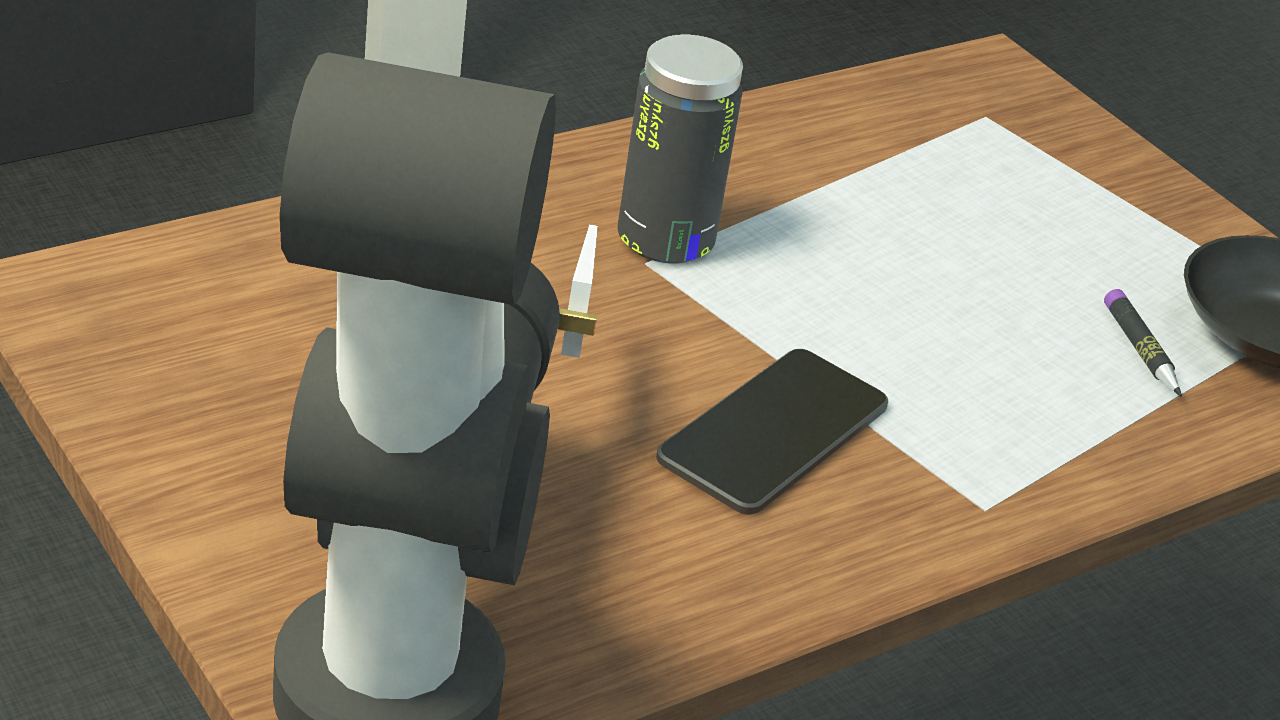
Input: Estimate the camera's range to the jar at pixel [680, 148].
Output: approx. 1.43 meters
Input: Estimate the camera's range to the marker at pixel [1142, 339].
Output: approx. 1.47 meters
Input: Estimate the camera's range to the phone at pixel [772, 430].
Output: approx. 1.35 meters
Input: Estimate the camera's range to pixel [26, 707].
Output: approx. 2.10 meters
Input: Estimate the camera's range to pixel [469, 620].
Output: approx. 1.15 meters
